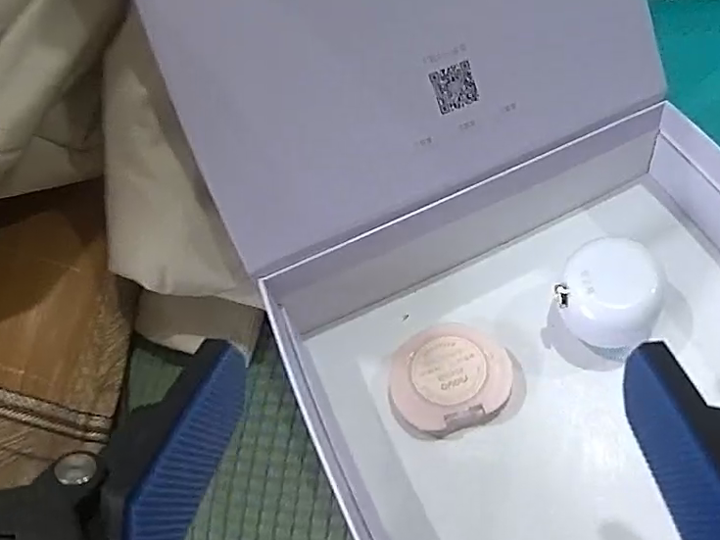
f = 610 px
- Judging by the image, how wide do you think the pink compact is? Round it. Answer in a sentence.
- It's about 5 centimetres across.
